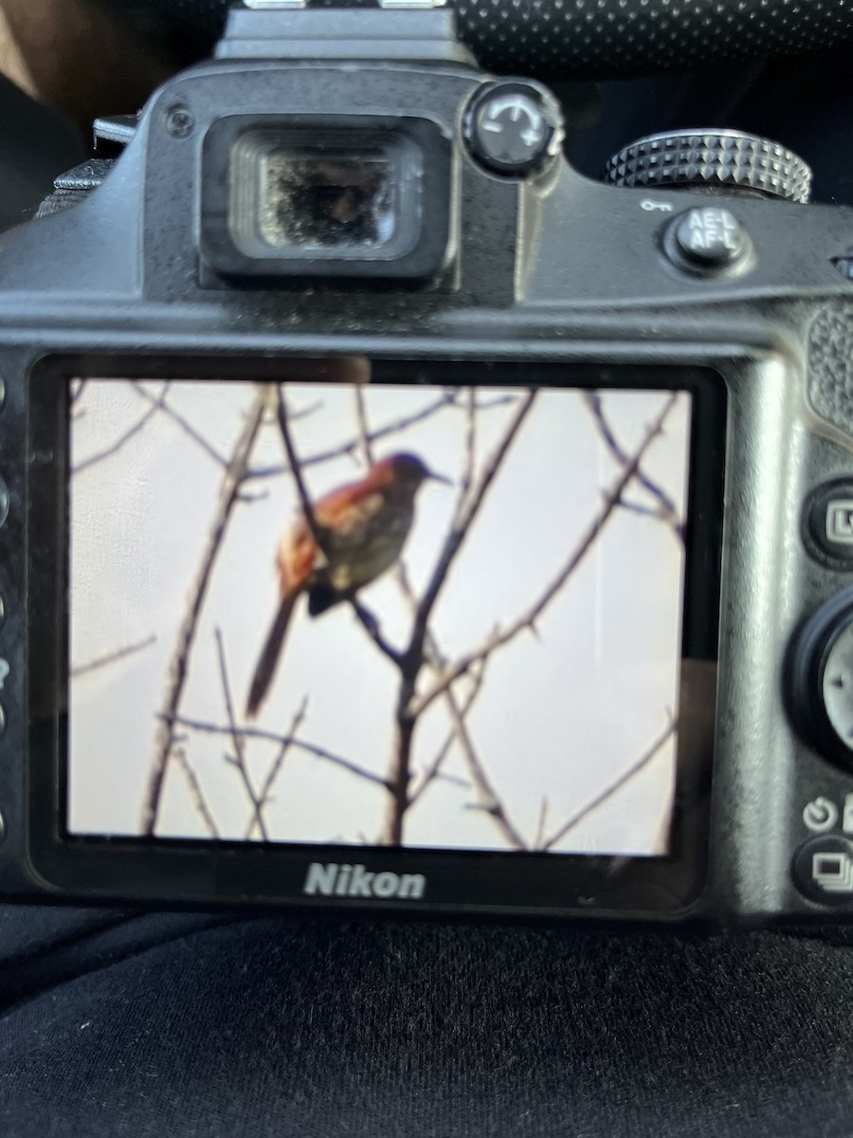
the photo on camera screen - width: 6.1 cm
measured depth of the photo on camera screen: 12.8 cm
